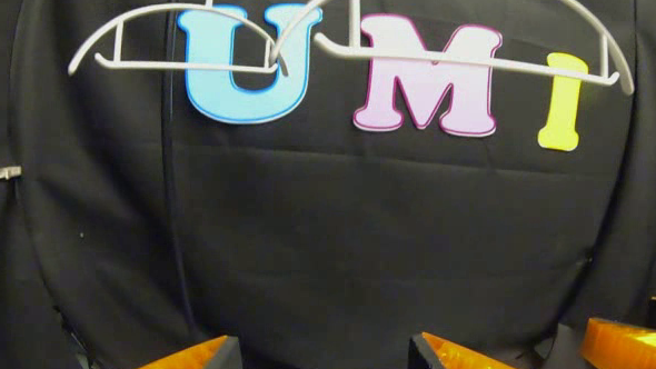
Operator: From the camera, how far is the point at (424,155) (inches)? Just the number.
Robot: 29.9
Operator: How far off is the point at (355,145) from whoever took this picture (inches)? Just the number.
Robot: 29.6
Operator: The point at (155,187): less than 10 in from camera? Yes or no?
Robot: no
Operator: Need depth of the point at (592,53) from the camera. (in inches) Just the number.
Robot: 28.3
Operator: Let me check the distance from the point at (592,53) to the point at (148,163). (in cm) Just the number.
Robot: 120.8
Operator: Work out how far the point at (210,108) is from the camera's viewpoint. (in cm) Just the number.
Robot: 71.4
